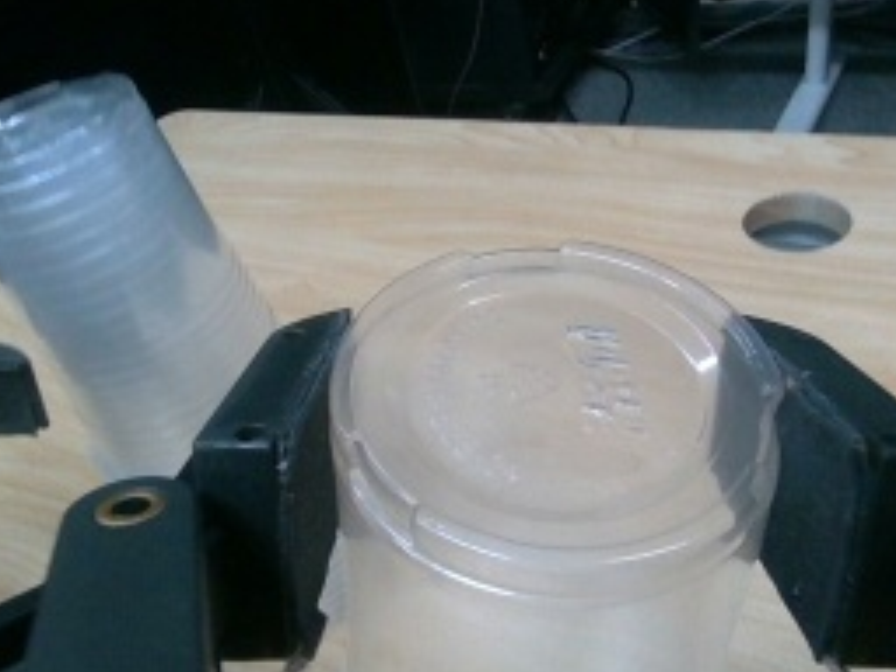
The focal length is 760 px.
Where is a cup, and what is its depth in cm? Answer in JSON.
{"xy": [558, 383], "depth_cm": 8.4}
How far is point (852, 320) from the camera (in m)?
0.32
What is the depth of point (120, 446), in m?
0.20
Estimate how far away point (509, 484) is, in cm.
7.5
